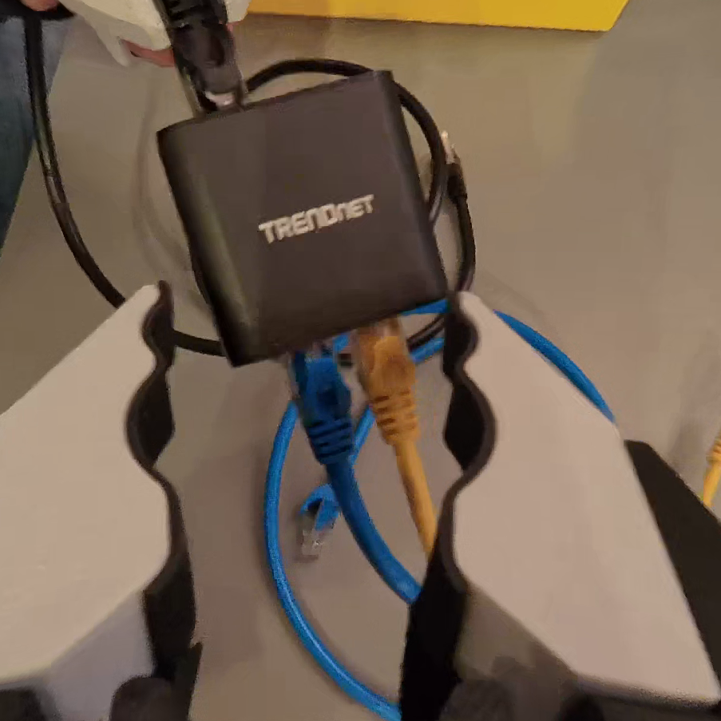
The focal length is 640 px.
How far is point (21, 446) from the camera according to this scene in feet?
0.278

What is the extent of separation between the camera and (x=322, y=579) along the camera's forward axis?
0.260 meters

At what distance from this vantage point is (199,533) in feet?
0.863

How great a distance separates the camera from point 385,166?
12.1cm

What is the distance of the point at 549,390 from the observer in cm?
10.4

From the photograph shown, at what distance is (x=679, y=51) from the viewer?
409 millimetres
